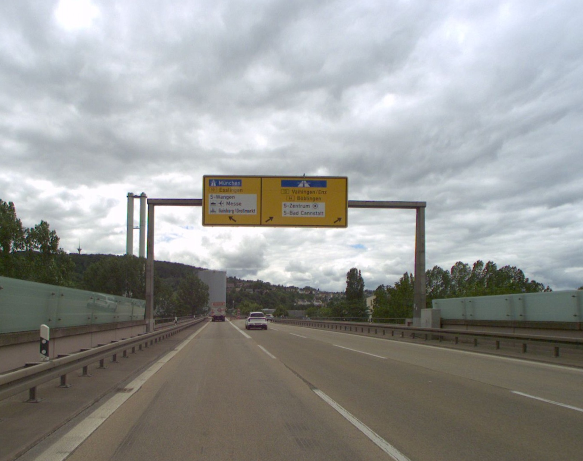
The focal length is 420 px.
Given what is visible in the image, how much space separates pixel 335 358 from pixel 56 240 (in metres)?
20.1

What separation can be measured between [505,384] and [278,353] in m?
7.94

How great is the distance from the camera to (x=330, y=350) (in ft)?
54.6

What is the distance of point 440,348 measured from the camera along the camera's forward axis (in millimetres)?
17727

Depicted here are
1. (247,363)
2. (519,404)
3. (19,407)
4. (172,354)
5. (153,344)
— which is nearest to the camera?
(19,407)

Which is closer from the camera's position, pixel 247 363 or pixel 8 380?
pixel 8 380

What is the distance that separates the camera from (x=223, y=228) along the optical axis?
23.3m

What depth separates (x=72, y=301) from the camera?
999 centimetres

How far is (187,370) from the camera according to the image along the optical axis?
1026 centimetres

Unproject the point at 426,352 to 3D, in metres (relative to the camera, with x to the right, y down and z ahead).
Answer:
(4.78, 4.42, 15.89)

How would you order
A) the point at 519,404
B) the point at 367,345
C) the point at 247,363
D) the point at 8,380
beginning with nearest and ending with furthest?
the point at 8,380 → the point at 519,404 → the point at 247,363 → the point at 367,345

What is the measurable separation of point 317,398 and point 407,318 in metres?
20.1

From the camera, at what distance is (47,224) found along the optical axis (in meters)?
25.3

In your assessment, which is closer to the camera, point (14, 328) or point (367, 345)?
point (14, 328)

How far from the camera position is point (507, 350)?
51.7 feet

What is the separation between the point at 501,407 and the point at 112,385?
22.1 feet

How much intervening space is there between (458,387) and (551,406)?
5.79ft

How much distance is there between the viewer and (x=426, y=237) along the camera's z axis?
2517cm

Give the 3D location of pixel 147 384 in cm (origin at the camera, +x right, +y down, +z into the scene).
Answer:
(-298, 309, 790)

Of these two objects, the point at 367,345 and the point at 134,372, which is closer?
the point at 134,372

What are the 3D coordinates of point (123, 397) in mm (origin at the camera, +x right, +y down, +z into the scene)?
(-2976, 2864, 6660)

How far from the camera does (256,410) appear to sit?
19.9 ft

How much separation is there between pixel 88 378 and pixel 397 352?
457 inches
